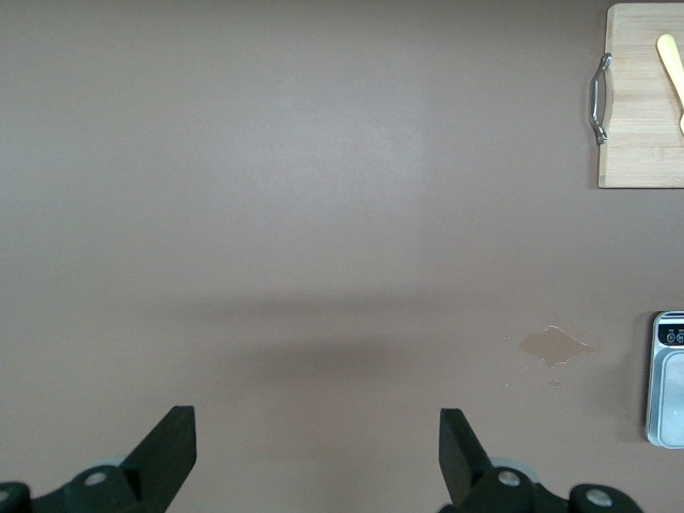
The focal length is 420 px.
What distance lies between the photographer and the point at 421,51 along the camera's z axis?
0.547m

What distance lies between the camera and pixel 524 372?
0.606 m

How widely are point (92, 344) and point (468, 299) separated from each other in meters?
0.532

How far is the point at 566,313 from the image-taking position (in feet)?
1.963

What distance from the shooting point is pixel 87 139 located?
0.541 meters

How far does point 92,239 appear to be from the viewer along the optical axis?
1.826 ft

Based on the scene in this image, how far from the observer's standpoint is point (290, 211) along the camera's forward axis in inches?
22.20

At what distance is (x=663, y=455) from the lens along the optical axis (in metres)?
0.630

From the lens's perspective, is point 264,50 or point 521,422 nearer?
point 264,50

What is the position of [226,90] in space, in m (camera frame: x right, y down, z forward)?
(-0.157, -0.225, 0.542)

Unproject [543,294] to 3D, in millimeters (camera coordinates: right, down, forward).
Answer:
(285, 48, 593)

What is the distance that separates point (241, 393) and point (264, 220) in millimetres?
249

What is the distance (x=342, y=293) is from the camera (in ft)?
1.903

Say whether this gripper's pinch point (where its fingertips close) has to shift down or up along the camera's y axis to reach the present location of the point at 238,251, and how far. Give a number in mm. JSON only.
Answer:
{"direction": "up", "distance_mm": 75}

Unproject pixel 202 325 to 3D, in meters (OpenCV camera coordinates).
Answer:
(-0.199, 0.090, 0.576)

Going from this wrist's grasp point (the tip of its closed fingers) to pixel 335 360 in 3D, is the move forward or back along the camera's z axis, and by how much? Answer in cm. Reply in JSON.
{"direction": "forward", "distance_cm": 42.7}

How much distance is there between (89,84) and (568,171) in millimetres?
654

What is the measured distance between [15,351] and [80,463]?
0.185 m

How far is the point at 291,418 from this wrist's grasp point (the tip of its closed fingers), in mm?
469

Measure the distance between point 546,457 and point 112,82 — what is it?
2.664 ft

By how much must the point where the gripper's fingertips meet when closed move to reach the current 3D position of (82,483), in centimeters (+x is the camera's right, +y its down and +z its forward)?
(-5.5, -0.7, -6.3)

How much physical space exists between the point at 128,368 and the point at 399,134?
49.7cm

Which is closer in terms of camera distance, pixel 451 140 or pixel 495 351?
pixel 451 140

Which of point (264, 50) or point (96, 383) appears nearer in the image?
point (264, 50)

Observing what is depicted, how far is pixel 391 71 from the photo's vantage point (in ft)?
1.800
